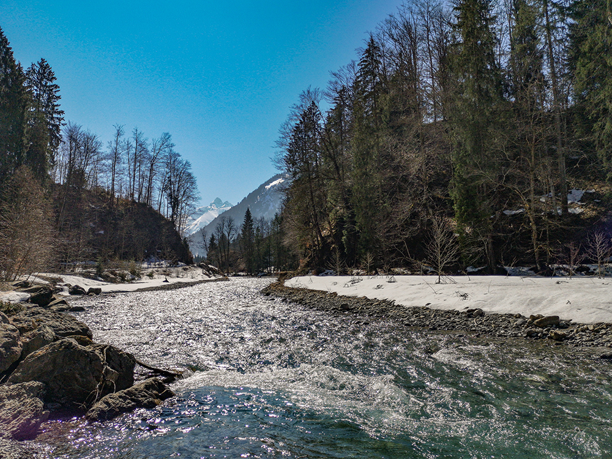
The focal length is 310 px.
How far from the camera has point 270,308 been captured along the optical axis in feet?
49.1

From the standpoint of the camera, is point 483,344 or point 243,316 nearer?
point 483,344

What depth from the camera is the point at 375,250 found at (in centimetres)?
2239

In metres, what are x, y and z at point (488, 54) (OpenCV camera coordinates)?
(11.10, -10.69, 18.61)

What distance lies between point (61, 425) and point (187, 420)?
1.54 metres

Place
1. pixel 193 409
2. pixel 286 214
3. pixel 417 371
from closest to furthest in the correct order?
pixel 193 409 < pixel 417 371 < pixel 286 214

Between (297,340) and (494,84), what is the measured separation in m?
19.3

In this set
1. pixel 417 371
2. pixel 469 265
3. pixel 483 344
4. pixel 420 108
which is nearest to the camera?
pixel 417 371

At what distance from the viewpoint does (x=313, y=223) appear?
30156 millimetres

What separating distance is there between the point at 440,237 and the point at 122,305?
16104 mm

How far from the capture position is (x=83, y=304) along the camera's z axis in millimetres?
15617

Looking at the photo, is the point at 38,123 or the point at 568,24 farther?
the point at 38,123

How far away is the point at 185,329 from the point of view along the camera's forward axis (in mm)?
10148

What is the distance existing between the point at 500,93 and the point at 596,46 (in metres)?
4.74

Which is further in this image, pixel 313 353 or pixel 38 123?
pixel 38 123

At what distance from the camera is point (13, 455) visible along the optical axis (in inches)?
122

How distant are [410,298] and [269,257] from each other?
179 ft

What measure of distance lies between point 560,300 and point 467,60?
16.2 meters

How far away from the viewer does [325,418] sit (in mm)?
4277

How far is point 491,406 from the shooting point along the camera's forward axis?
4.38 m

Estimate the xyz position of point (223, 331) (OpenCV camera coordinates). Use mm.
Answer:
(-2692, 3333, 9984)

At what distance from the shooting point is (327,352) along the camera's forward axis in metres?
7.41

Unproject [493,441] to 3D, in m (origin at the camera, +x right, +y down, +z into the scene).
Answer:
(2.18, 2.47, 3.55)
